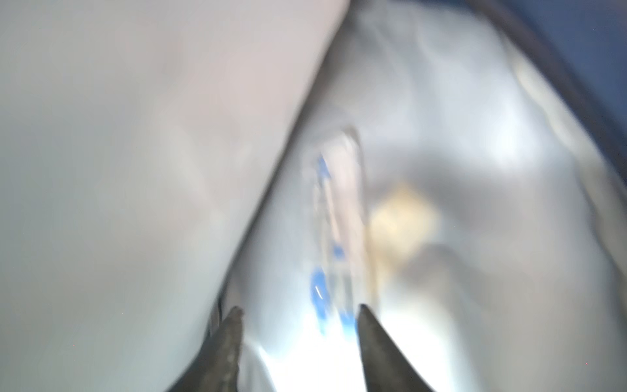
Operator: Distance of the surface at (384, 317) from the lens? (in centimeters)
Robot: about 11.8cm
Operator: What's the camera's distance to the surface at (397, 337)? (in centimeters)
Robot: about 11.3cm
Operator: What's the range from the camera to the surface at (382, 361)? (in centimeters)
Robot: about 6.8cm
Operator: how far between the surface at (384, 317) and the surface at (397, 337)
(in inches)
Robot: about 0.4in
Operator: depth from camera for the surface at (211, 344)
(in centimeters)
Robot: about 7.1cm
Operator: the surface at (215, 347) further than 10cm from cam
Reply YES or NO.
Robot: NO
